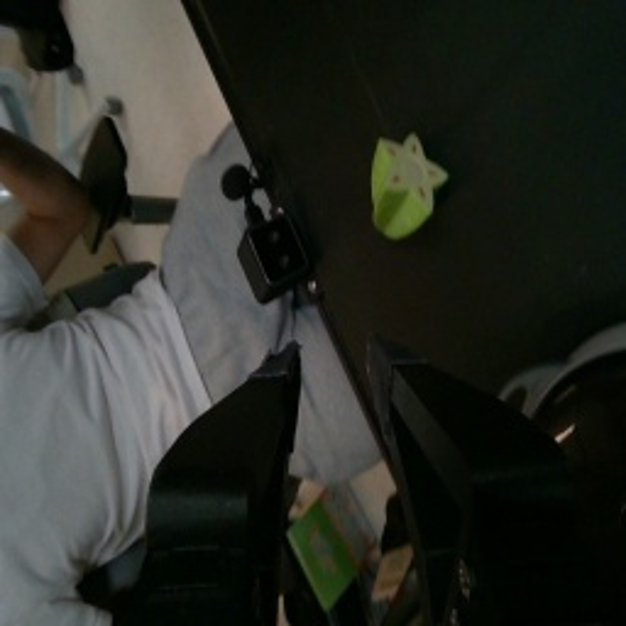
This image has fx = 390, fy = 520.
- The surface at (182, 37) or the surface at (465, 165), farther from camera?
= surface at (182, 37)
- Along the viewing direction, how far away is the surface at (353, 40), in centimetres?
= 28.3
- is the starfruit @ (404, 187) closer than 37 cm to the camera
= Yes
- Estimate the camera's range to the surface at (108, 480). In centimetres, please.
= 51.0
- Estimate the true distance between the surface at (465, 165) and the starfruit @ (404, 187). In centimetres, please.
= 4.4
- What's the spatial distance between the surface at (353, 40) and the surface at (402, 91), in centimetres?
= 5.2
